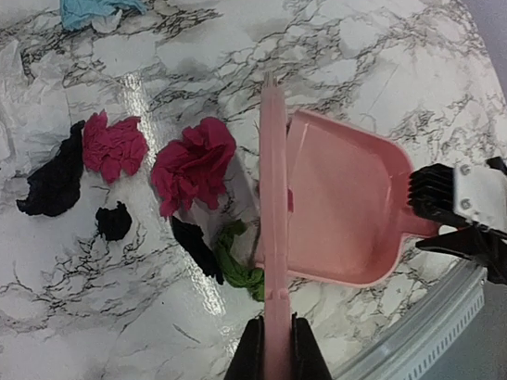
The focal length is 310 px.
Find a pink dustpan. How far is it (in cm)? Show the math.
Position in the image: (350, 220)
Edge pixels: (361, 131), (363, 287)
Apparent size = sqrt((363 - 361)^2 + (287 - 131)^2) = 156 px
True size: about 14.3 cm
Distance = focal length * true size / apparent size = 310 * 14.3 / 156 = 28.4 cm
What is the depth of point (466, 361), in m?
0.391
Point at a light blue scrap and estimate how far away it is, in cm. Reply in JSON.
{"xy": [82, 2], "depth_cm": 19.4}
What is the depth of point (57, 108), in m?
0.204
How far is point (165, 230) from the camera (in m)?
0.235
